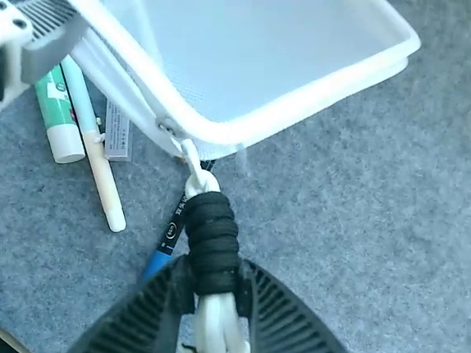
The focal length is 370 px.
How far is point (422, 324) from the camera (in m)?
0.273
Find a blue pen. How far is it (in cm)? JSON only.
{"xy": [162, 246], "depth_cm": 25.0}
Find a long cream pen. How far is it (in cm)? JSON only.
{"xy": [98, 159], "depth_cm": 25.0}
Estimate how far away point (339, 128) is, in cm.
27.9
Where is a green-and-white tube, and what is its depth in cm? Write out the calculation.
Position in the image: (51, 114)
Opposite edges: (43, 120), (71, 112)
Size in the image = sqrt((71 - 43)**2 + (120 - 112)**2) = 29 px
Real size ~ 1.8 cm
Distance from the camera = focal length * real size / size in the image = 370 * 1.8 / 29 = 23.0 cm
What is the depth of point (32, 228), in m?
0.253
